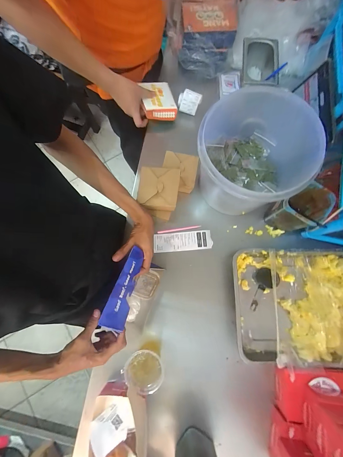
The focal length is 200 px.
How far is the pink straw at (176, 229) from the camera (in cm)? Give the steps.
Edge pixels: (156, 233), (200, 226)
Actual span ≈ 13.8 cm
Span in pixels = √((200 - 156)² + (233 - 226)²) = 45 px
Distance = focal length · actual span / span in pixels = 200 · 13.8 / 45 = 61.3 cm
